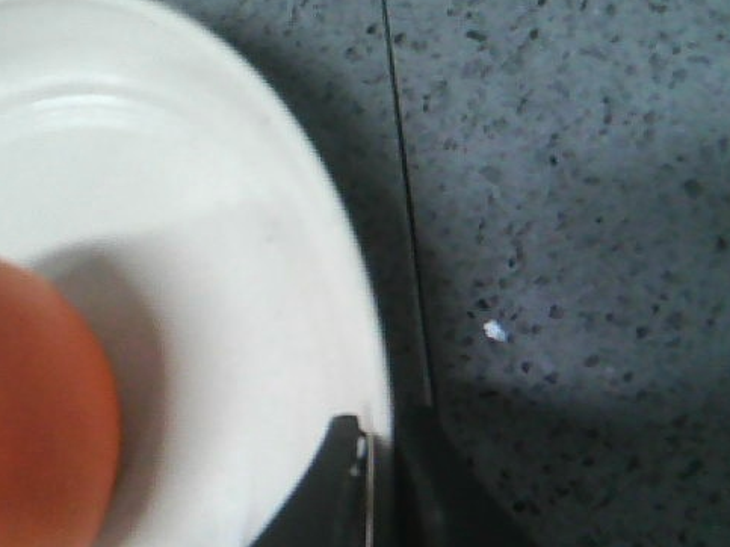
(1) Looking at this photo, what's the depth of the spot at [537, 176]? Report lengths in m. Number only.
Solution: 0.136
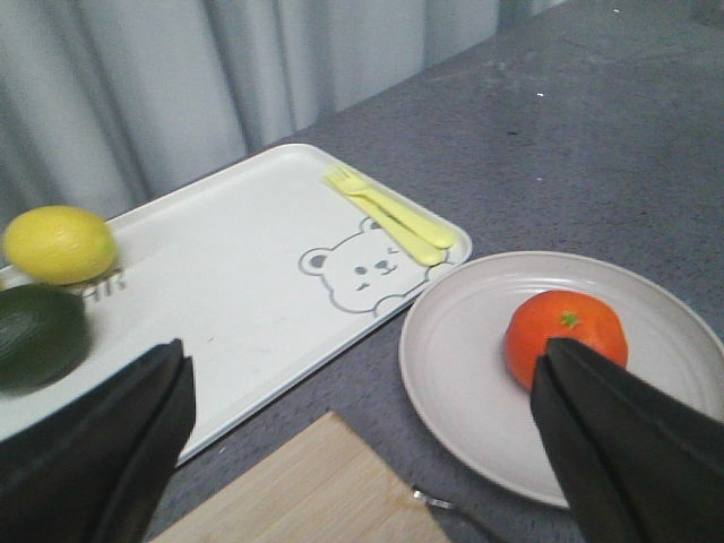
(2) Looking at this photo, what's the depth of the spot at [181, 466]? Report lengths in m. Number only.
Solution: 0.336
